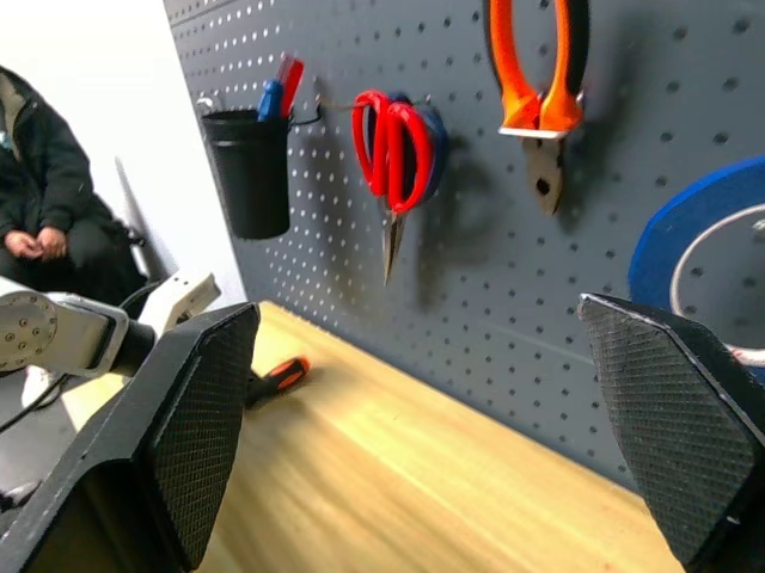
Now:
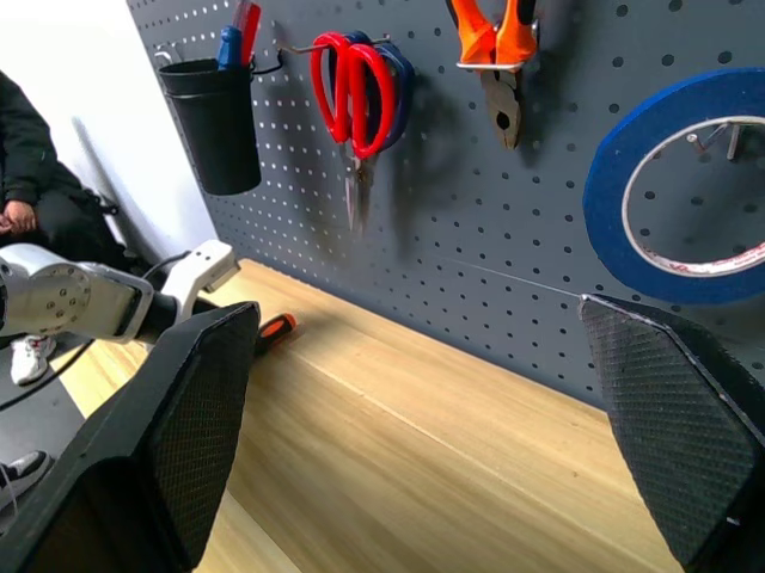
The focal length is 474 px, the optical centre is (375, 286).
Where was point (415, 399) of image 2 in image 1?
[433, 465]
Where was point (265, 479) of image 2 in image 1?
[271, 542]
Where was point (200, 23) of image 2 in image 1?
[243, 74]
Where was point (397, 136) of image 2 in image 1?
[430, 194]
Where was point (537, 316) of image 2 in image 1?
[568, 387]
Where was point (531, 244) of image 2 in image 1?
[565, 312]
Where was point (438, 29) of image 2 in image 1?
[479, 93]
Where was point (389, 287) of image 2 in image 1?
[411, 342]
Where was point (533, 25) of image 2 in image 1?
[579, 96]
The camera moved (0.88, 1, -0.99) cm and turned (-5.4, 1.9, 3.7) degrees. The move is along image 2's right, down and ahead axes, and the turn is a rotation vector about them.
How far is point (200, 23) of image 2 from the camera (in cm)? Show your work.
Same point in image 1: (243, 74)
Lens distortion: small
Without the rotation = (243, 74) rotated by (5.4, -1.9, -3.7) degrees = (203, 25)
Disparity in x = 203 - 200 = 3 px, too small to triangulate
Depth by eye ≈ 52.4 cm
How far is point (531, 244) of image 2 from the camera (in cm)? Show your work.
Same point in image 1: (565, 312)
Lens distortion: small
Without the rotation = (565, 312) rotated by (5.4, -1.9, -3.7) degrees = (547, 256)
Disparity in x = 547 - 531 = 16 px
Pixels from centre = 547 - 375 = 172 px
Depth = (focal length · move right - pixels from centre · move ahead) / disparity = (474 · 0.88 - 172 · (-0.99)) / 16 = (417.12 - (-170.28)) / 16 = 587.4 / 16 = 36.7 cm
